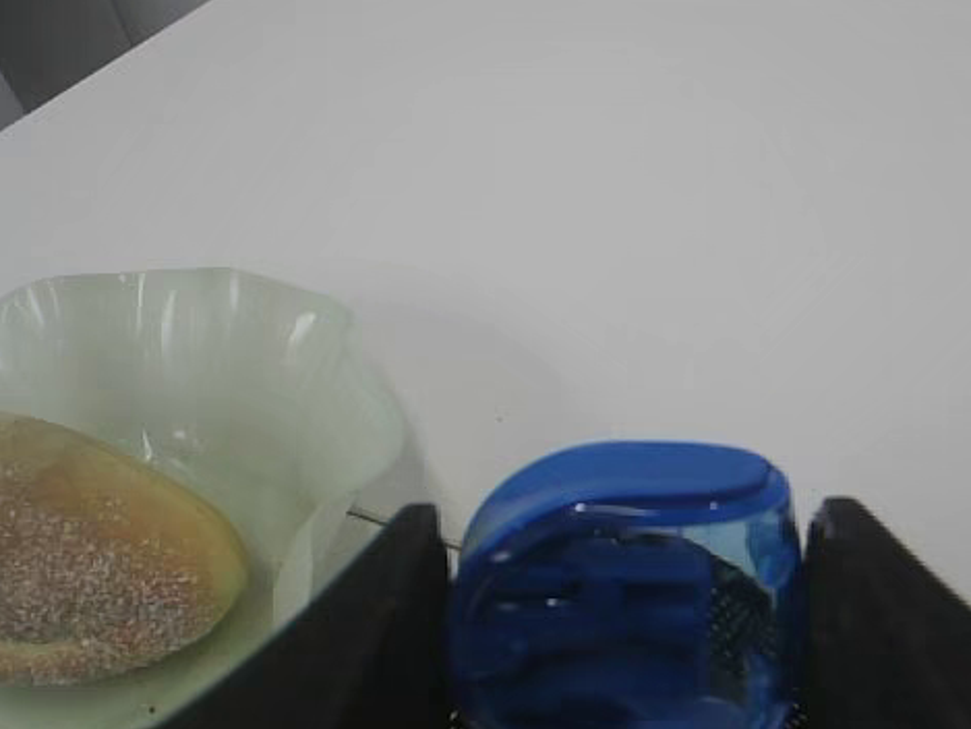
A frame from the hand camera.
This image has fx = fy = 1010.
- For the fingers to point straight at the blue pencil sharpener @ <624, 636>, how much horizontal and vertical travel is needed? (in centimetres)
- 0.0 centimeters right; 0.6 centimeters down
